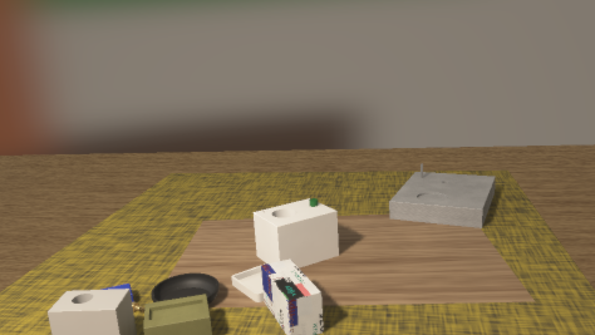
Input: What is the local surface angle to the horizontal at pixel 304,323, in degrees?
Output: 90 degrees
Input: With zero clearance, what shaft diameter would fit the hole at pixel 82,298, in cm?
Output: 2.2 cm
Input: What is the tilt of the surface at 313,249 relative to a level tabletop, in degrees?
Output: 90 degrees
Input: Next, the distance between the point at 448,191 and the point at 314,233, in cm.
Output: 30.2 cm
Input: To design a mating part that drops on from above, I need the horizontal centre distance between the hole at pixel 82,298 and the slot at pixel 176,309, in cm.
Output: 9.5 cm
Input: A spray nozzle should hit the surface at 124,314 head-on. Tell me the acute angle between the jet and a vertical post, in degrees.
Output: 90 degrees
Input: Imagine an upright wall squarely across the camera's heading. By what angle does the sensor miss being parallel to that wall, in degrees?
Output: 15 degrees
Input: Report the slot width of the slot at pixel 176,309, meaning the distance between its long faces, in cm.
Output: 2.6 cm
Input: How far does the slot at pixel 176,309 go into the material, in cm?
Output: 0.4 cm
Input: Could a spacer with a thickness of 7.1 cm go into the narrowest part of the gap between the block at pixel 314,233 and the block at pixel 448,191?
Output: yes
